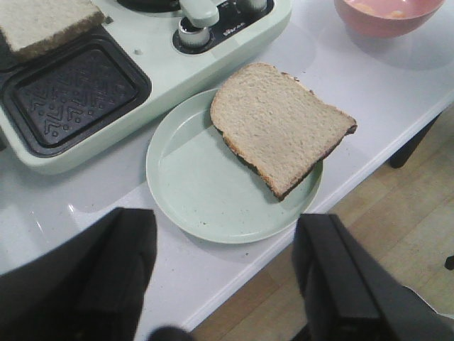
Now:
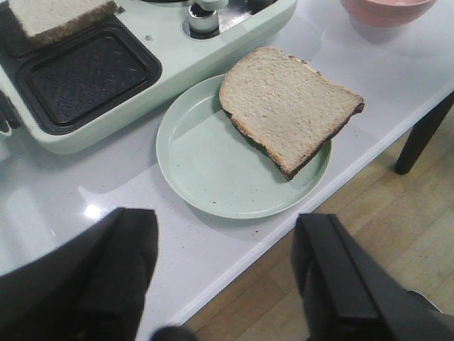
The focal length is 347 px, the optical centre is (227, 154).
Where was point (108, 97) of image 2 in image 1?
[96, 117]
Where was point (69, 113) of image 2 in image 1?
[56, 133]
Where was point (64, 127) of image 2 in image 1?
[51, 149]
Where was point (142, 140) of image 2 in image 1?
[132, 157]
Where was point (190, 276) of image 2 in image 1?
[179, 301]
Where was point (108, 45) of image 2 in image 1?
[96, 59]
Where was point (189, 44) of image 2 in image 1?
[179, 59]
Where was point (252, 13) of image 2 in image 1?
[244, 26]
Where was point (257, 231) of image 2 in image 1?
[247, 254]
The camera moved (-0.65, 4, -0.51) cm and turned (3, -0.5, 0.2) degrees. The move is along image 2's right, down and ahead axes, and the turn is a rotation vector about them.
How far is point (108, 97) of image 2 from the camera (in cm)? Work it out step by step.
Match in image 1: (96, 117)
Lens distortion: small
With the camera's turn undone = (96, 117) rotated by (-3, 0.5, -0.2) degrees = (100, 136)
Parallax in y = 136 − 97 = 39 px
Pixels from centre = 136 − 154 = -18 px
Depth = (focal length × move down − pixels from centre × move ahead) ÷ parallax = (347 × 4 − (-18) × (-0.51)) ÷ 39 = (1388 − 9.18) ÷ 39 = 1378.82 ÷ 39 = 35.4 cm
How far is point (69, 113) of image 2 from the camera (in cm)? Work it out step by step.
Match in image 1: (56, 133)
Lens distortion: small
With the camera's turn undone = (56, 133) rotated by (-3, 0.5, -0.2) degrees = (60, 152)
Parallax in y = 152 − 113 = 39 px
Pixels from centre = 152 − 154 = -2 px
Depth = (focal length × move down − pixels from centre × move ahead) ÷ parallax = (347 × 4 − (-2) × (-0.51)) ÷ 39 = (1388 − 1.02) ÷ 39 = 1386.98 ÷ 39 = 35.6 cm
